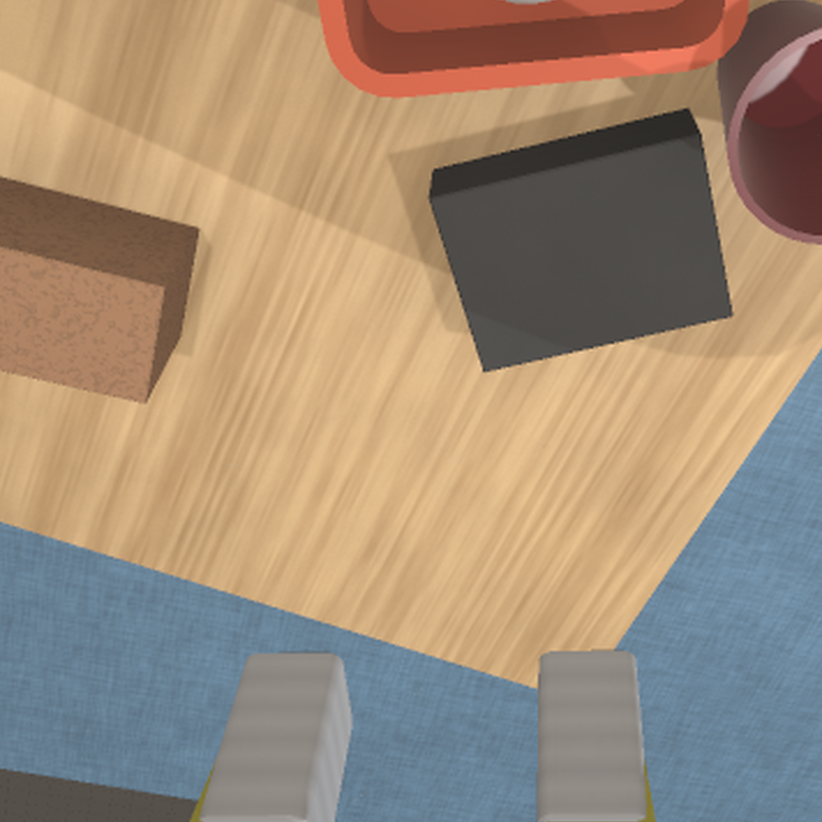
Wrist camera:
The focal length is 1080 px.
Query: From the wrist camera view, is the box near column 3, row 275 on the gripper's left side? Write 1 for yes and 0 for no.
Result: 1
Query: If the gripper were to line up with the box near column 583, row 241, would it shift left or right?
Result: Right.
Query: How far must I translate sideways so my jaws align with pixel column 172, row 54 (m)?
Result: 0.124 meters to the left or so.
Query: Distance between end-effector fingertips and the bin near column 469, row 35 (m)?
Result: roughly 0.303 meters
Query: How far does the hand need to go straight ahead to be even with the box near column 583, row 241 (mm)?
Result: Close to 284 millimeters.
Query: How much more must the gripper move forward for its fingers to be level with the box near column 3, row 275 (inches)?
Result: Approx. 10.1 inches.
